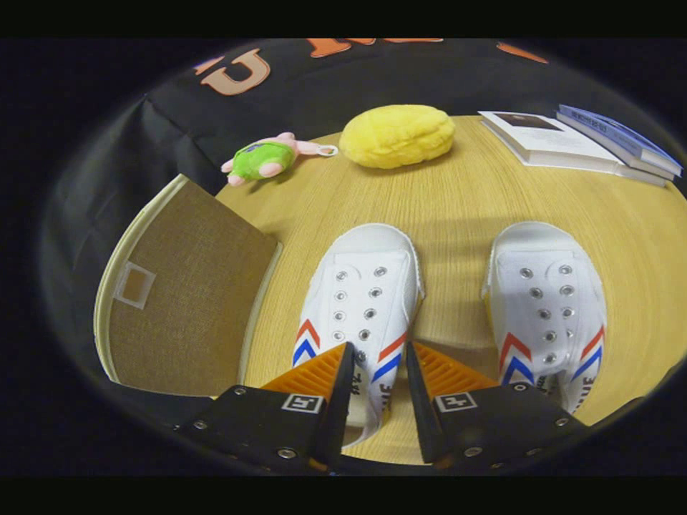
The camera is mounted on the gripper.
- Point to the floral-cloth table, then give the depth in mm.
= No floral-cloth table in view
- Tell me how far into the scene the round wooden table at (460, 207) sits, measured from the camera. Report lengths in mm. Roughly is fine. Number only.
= 223
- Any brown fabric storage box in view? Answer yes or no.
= Yes
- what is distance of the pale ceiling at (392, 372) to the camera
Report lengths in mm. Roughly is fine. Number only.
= Not in view
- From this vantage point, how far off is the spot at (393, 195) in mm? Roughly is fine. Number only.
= 273
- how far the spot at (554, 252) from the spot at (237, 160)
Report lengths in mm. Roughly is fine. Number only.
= 486
